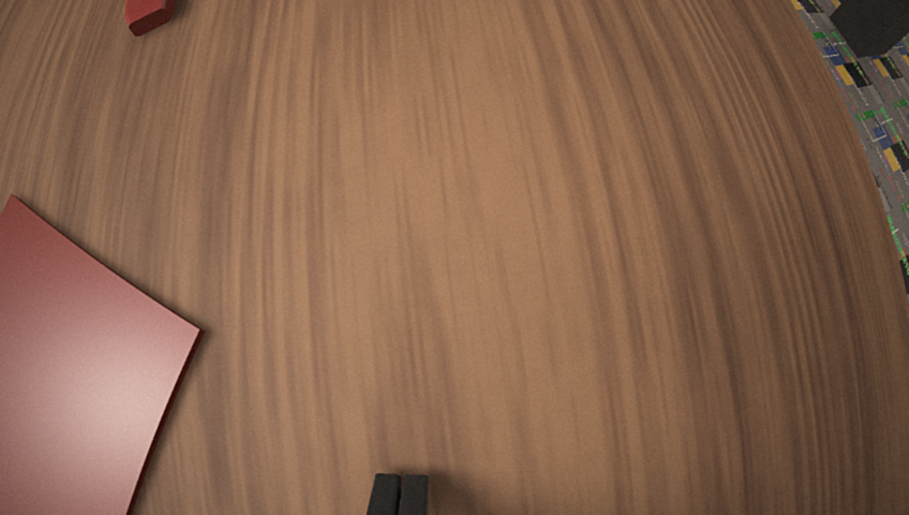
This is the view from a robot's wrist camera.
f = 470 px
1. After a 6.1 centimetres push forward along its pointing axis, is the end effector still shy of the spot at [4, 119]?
No
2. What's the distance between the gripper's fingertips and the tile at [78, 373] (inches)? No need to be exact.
4 inches away.
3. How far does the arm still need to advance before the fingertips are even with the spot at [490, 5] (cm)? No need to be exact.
Close to 7 centimetres.
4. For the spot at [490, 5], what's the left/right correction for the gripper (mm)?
Best guess: 25 millimetres to the right.
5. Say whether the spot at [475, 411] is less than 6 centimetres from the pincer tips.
Yes
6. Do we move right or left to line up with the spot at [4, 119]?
Left for the spot at [4, 119].
